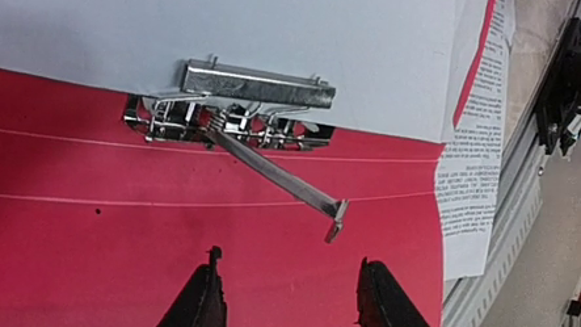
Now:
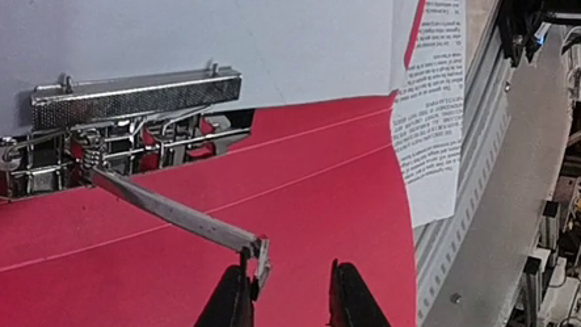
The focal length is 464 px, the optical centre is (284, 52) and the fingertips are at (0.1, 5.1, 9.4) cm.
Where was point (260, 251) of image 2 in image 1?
[337, 212]
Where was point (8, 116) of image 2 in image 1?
[165, 76]
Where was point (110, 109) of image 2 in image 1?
[240, 90]
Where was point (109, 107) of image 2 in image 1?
[240, 87]
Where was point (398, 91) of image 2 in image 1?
[445, 146]
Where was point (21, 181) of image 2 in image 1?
[158, 131]
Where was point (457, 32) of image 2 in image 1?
[497, 108]
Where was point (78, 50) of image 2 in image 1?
[220, 42]
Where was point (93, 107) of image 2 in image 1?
[229, 84]
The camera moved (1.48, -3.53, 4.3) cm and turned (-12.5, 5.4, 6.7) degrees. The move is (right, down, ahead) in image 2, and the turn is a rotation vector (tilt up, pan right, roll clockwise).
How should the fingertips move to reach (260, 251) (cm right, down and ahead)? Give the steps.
In image 1: (337, 212)
Lens distortion: large, but it has little effect on this depth
With the camera's turn undone = (337, 212) rotated by (12.5, -5.4, -6.7) degrees = (303, 100)
Disparity in y = 100 − 251 = -151 px
Pixels from centre = 100 − 52 = 48 px
Depth = (focal length × move down − pixels from centre × move ahead) ÷ disparity = (464 × (-3.53) − 48 × 4.3) ÷ (-151) = (-1637.92 − 206.4) ÷ (-151) = -1844.32 ÷ (-151) = 12.2 cm
Right of the camera ≈ -0.7 cm
Down from the camera ≈ 5.6 cm
From the fingertips = (right, down, depth) − fingertips = (-0.7, 5.6, 12.2) − (0.1, 5.1, 9.4) = (-0.8, 0.5, 2.8) cm
Between the fingers? no
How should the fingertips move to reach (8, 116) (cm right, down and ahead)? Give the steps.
In image 1: (165, 76)
Lens distortion: large, but it has little effect on this depth
With the camera's turn undone = (165, 76) rotated by (12.5, -5.4, -6.7) degrees = (113, -10)
Disparity in y = -10 − 116 = -126 px
Pixels from centre = -10 − 52 = -62 px
Depth = (focal length × move down − pixels from centre × move ahead) ÷ disparity = (464 × (-3.53) − (-62) × 4.3) ÷ (-126) = (-1637.92 − (-266.6)) ÷ (-126) = -1371.32 ÷ (-126) = 10.9 cm
Right of the camera ≈ -7.4 cm
Down from the camera ≈ 1.7 cm
From the fingertips = (right, down, depth) − fingertips = (-7.4, 1.7, 10.9) − (0.1, 5.1, 9.4) = (-7.5, -3.4, 1.5) cm
Between the fingers? no
